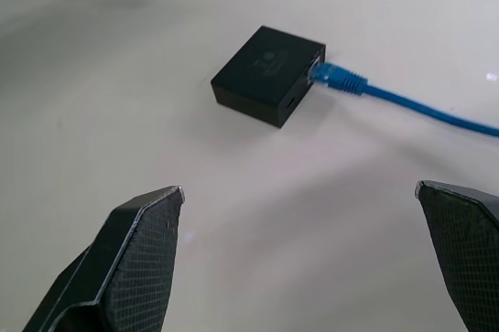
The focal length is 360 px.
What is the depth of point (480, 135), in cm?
17.5
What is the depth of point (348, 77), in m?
0.202
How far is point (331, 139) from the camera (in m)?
0.188
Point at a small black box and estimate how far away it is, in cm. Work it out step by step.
Pixel: (262, 83)
Edge pixels: (232, 58), (308, 88)
Size in the image = √((308 − 232)² + (88 − 58)²) = 82 px
Actual size ≈ 4.7 cm
Distance from the camera = focal length × actual size ÷ size in the image = 360 × 4.7 ÷ 82 = 20.6 cm
